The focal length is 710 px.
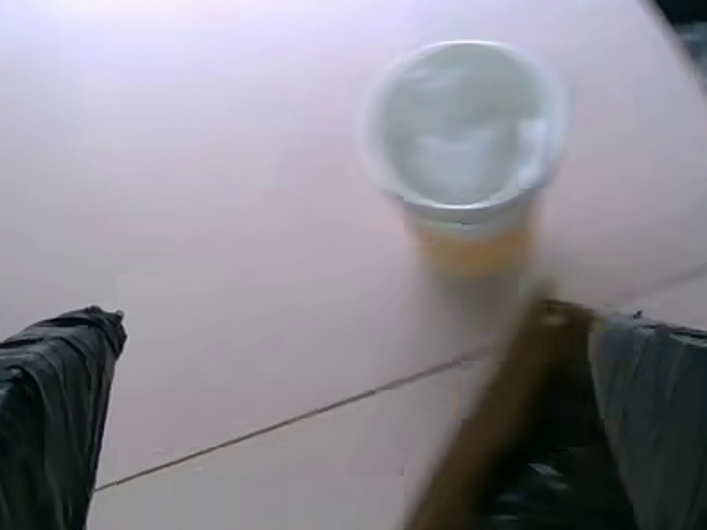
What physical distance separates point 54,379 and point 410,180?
243 mm

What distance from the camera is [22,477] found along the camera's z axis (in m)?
0.065

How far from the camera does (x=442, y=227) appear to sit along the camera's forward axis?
0.309 metres

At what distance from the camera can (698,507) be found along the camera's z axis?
79mm

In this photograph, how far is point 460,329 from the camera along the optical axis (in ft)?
1.165

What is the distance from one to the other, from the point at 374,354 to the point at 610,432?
26.4 cm

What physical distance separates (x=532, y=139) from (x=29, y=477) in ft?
0.843

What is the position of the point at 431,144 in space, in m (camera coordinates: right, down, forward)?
(0.032, -0.051, 0.307)

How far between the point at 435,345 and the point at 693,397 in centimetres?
27.6

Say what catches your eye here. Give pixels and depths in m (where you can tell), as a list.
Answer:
- paper cup (462, 132): 0.305 m
- cardboard box (469, 473)

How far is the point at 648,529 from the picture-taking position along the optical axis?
0.089 meters

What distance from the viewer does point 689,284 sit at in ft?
1.081

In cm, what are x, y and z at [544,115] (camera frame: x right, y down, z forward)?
(7.5, -5.9, 29.0)

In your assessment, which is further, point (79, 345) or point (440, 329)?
point (440, 329)

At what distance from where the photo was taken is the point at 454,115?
0.998 ft

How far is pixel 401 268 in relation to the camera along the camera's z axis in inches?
14.79

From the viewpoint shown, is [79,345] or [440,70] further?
[440,70]
